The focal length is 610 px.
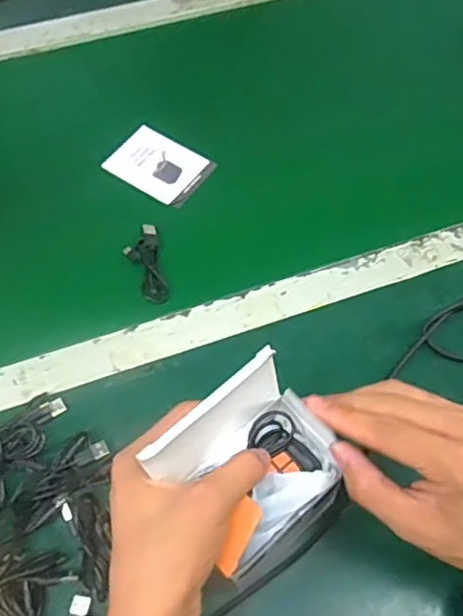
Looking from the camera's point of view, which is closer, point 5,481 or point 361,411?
point 361,411

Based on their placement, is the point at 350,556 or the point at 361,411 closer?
the point at 361,411

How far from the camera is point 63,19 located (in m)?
0.773

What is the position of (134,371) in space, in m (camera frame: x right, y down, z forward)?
(-0.083, 0.056, 0.538)

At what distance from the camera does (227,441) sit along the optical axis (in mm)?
386

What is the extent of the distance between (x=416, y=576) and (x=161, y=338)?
28.3 cm

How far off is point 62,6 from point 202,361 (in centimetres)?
52.4

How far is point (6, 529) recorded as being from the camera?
469 mm

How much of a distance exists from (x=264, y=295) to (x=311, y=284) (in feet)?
0.148

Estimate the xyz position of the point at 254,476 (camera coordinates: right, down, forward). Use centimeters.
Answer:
(1.4, 9.9, 35.8)

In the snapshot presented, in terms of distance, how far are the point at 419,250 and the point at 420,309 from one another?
0.067 metres

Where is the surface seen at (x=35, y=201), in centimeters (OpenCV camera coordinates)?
(-25.7, -13.9, 84.2)

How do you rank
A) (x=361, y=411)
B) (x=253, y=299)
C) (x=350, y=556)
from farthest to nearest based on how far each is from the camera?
(x=253, y=299), (x=350, y=556), (x=361, y=411)

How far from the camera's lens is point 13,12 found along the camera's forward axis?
31.36 inches

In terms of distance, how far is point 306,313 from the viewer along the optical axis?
561mm

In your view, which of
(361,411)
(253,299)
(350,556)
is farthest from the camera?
(253,299)

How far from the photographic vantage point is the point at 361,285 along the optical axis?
1.870ft

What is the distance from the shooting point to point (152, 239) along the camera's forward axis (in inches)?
23.72

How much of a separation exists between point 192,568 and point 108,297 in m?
0.628

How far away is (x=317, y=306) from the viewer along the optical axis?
0.561 m

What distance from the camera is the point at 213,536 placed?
329 millimetres
